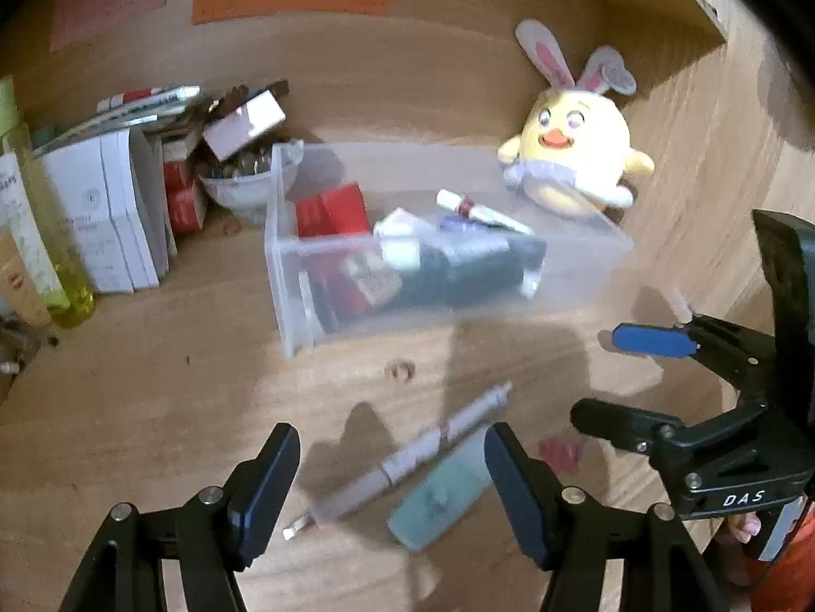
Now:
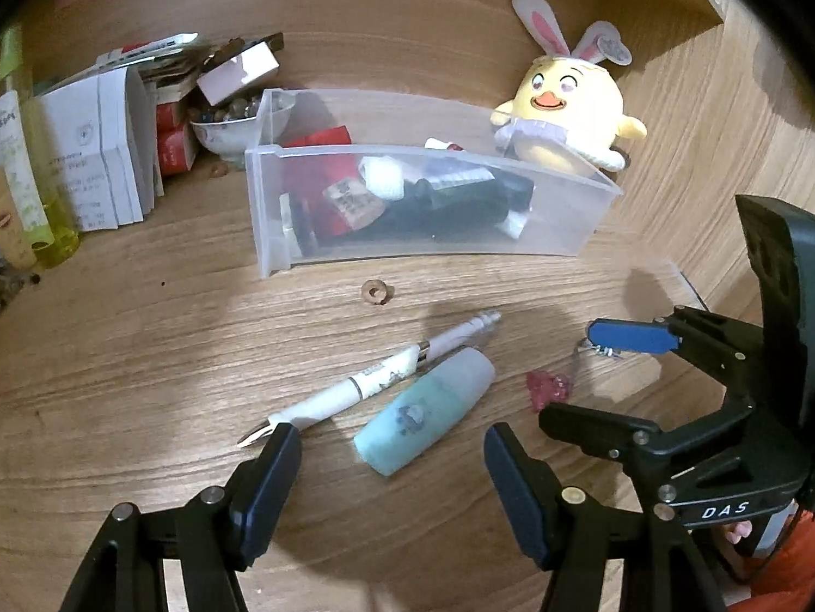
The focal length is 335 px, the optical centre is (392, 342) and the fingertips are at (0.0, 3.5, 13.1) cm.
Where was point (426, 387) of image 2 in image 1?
[449, 472]
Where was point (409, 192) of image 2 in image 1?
[426, 265]
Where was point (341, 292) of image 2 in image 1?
[365, 371]
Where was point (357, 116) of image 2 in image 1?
[366, 165]
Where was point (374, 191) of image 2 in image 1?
[391, 265]
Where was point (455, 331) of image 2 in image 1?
[473, 408]
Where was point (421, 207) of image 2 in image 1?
[438, 279]
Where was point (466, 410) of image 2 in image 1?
[485, 487]
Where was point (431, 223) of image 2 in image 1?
[448, 293]
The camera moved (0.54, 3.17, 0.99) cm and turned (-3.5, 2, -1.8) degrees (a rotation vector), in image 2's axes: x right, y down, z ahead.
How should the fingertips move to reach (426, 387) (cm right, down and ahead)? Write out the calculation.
In image 1: (449, 472)
Lens distortion: too large to triangulate
Estimated depth ≈ 13.8 cm
Right of the camera = (x − centre x) × depth ÷ focal length = (426 − 392) × 13.8 ÷ 335 = 1.4 cm
Down from the camera = (y − centre y) × depth ÷ focal length = (387 − 342) × 13.8 ÷ 335 = 1.9 cm
From the fingertips = (right, down, depth) − fingertips = (1.4, 1.9, 13.8) − (0.0, 3.5, 13.1) = (1.4, -1.6, 0.7) cm
Between the fingers? maybe
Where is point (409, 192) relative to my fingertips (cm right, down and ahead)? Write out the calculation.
In image 1: (426, 265)
Lens distortion: too large to triangulate
Estimated depth ≈ 16.6 cm
Right of the camera ≈ 0.9 cm
Down from the camera ≈ -8.0 cm
From the fingertips = (right, down, depth) − fingertips = (0.9, -8.0, 16.6) − (0.0, 3.5, 13.1) = (0.9, -11.5, 3.5) cm
Between the fingers? no
